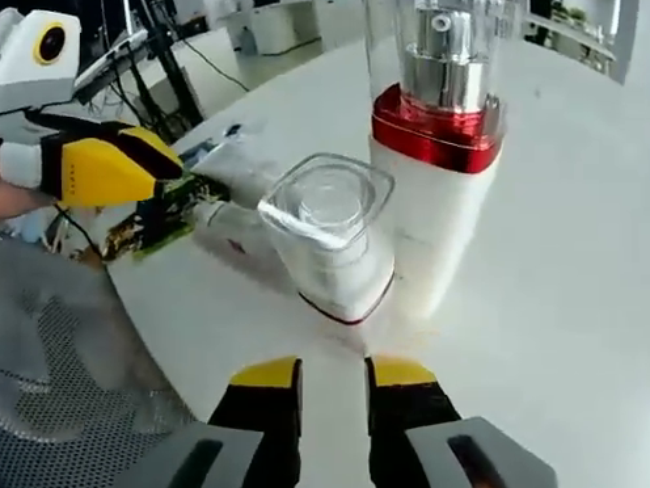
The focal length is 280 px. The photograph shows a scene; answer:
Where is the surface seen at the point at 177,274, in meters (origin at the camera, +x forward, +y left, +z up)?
(0.215, 0.128, -0.027)

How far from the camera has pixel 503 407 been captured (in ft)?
0.380

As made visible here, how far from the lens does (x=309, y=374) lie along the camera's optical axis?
6.04 inches

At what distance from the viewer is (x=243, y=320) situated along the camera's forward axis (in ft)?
0.595

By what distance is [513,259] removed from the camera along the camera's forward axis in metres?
0.170

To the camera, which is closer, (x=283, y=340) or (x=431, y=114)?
(x=431, y=114)

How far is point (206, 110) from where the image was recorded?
1660 mm

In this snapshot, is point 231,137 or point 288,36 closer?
point 231,137

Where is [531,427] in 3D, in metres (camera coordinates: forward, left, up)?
(0.102, -0.121, -0.111)

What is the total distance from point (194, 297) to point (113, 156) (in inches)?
5.51

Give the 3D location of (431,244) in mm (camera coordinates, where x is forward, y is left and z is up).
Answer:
(93, -37, 0)

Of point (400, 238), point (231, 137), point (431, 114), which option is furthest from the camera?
point (231, 137)

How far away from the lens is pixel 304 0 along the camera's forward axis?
202.7 cm

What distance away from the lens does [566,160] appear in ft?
0.706

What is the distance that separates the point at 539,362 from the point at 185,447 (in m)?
0.187

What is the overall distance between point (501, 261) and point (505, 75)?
0.421 m

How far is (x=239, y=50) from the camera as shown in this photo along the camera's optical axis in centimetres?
310.0

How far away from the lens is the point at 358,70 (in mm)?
410

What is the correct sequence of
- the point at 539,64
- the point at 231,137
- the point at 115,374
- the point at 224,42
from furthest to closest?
the point at 224,42 > the point at 539,64 > the point at 231,137 > the point at 115,374

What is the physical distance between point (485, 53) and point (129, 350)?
279 millimetres

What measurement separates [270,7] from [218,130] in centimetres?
319.2

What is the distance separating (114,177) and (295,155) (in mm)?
212
